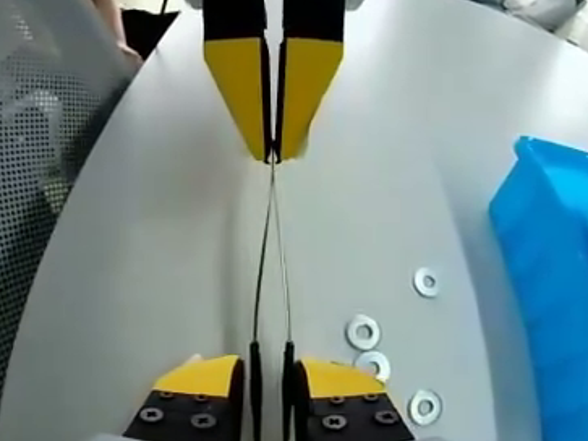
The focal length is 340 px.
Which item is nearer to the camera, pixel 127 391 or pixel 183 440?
pixel 183 440

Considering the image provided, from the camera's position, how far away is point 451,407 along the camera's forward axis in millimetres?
120

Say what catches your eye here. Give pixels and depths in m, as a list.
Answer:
- washers (363, 331): 0.140 m

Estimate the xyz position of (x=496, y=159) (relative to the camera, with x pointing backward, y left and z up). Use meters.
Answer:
(-0.224, -0.154, 0.044)

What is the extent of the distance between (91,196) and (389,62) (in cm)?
28.1

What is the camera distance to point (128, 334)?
0.13m

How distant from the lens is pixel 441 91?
0.904 ft

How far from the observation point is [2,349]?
0.12m

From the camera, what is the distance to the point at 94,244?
0.488 feet

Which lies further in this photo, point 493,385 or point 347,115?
point 347,115

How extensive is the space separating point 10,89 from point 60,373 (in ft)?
0.56

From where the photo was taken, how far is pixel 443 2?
0.52 meters

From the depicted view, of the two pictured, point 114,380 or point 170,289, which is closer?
point 114,380

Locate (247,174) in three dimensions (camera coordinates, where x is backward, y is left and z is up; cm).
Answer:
(-18.7, 2.6, 2.6)

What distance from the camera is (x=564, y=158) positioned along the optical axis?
158 mm

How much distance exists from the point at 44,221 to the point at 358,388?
0.654 feet

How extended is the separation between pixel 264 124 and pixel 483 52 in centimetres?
41.2

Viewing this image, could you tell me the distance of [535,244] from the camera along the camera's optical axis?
143mm
